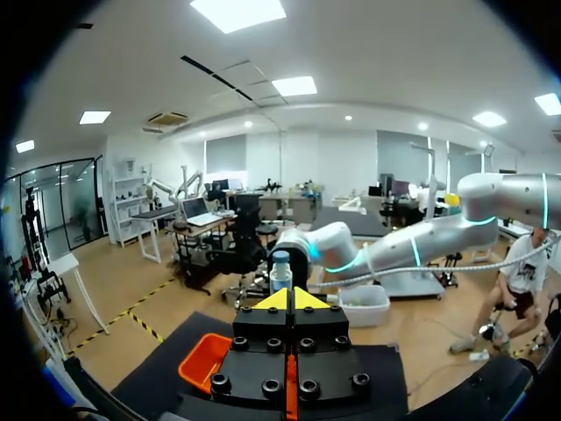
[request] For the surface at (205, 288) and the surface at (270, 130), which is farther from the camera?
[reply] The surface at (270, 130).
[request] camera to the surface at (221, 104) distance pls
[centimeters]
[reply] 283 cm.
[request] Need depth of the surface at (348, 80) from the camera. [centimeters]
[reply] 198 cm.
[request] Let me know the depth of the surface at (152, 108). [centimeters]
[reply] 214 cm.
